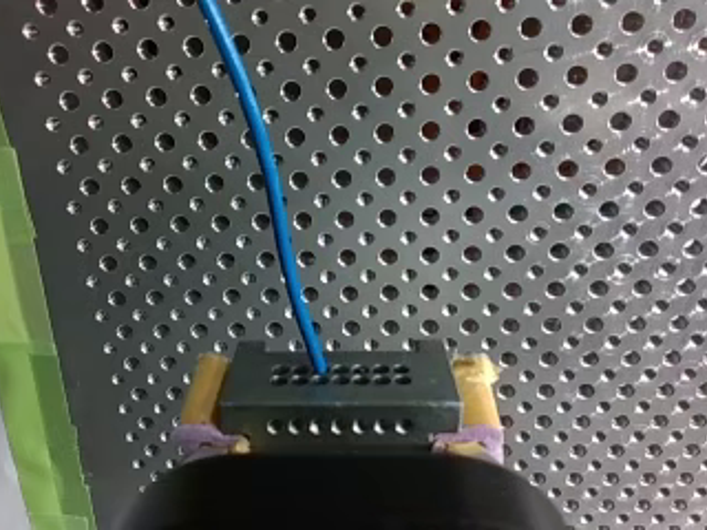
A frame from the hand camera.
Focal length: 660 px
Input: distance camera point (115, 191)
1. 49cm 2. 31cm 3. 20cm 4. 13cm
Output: 2
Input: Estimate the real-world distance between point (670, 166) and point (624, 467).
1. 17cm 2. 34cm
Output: 1
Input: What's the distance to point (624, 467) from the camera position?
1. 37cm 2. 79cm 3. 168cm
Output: 1
